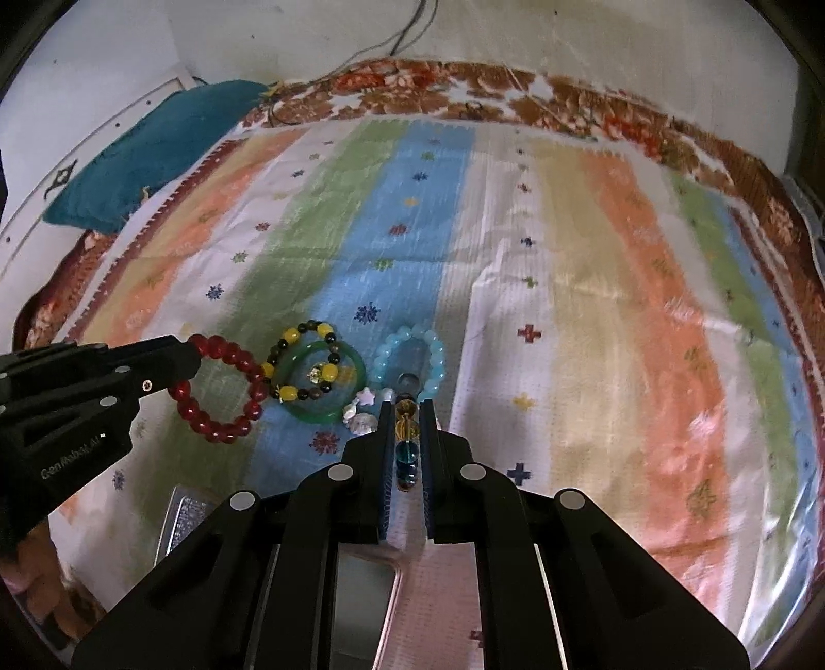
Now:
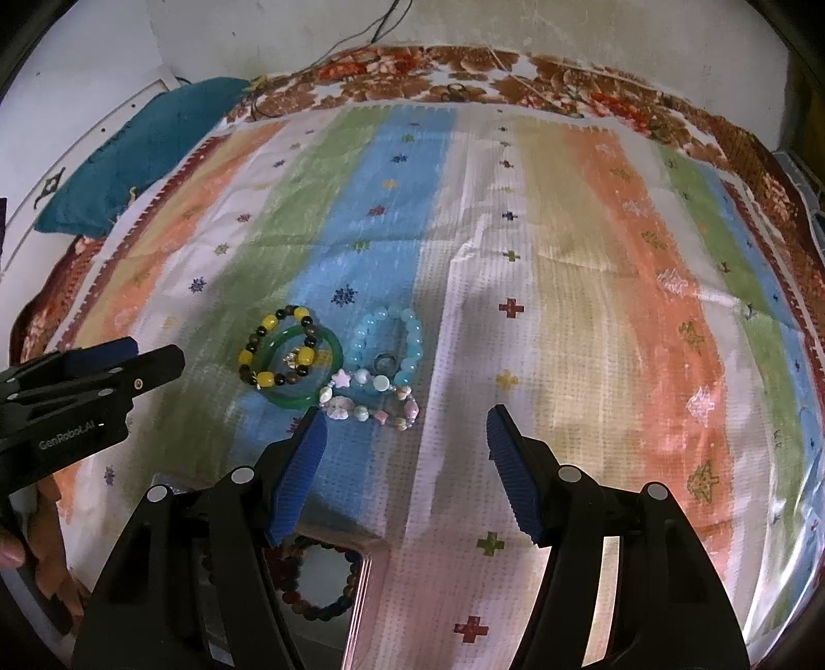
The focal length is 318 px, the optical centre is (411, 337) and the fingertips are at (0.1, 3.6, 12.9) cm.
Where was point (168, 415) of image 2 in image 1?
[183, 423]
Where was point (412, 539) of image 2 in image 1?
[431, 552]
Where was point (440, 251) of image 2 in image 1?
[462, 274]
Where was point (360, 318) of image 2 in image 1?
[383, 337]
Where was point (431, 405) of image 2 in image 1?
[453, 425]
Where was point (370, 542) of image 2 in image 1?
[395, 555]
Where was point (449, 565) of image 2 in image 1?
[466, 576]
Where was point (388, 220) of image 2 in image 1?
[410, 239]
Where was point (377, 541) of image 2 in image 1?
[399, 554]
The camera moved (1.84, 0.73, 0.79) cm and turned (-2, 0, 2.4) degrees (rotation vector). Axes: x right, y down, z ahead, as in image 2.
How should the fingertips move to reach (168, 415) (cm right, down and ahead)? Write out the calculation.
In image 1: (183, 423)
Lens distortion: too large to triangulate
Depth by eye ≈ 21.5 cm
Right of the camera ≈ -21.6 cm
Down from the camera ≈ 6.9 cm
From the fingertips = (right, down, depth) − fingertips = (-21.6, 6.9, 21.5) − (0.1, 3.6, 12.9) = (-21.7, 3.3, 8.6) cm
Between the fingers? no
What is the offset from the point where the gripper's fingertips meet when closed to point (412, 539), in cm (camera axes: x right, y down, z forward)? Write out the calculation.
In image 1: (431, 552)
Lens distortion: too large to triangulate
Depth by eye ≈ 16.9 cm
Right of the camera ≈ 0.1 cm
Down from the camera ≈ 12.6 cm
From the fingertips = (right, down, depth) − fingertips = (0.1, 12.6, 16.9) − (0.1, 3.6, 12.9) = (0.0, 9.0, 4.0) cm
Between the fingers? no
